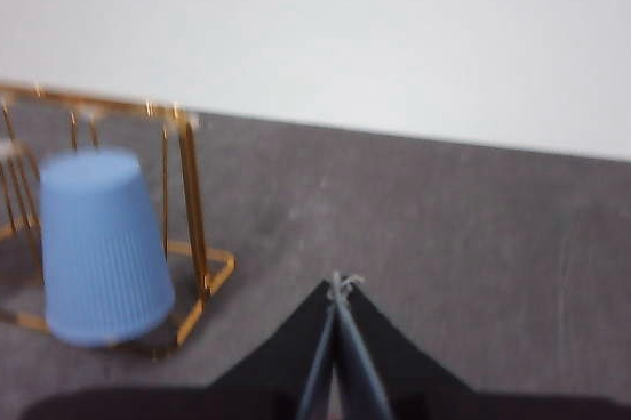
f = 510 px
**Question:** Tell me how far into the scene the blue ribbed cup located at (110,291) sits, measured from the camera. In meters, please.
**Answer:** 0.323 m

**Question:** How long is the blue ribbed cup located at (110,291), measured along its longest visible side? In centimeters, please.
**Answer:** 12.5 cm

